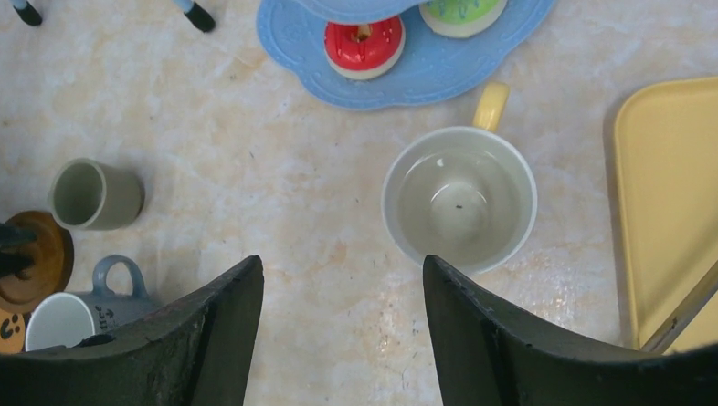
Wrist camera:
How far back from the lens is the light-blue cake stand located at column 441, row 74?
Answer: Approx. 32.5 cm
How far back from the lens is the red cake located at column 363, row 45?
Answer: Approx. 31.5 cm
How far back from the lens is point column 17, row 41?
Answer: Approx. 47.8 cm
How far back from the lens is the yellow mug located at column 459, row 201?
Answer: Approx. 31.6 cm
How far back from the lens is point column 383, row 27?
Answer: Approx. 31.4 cm
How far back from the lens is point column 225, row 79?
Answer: Approx. 39.0 cm
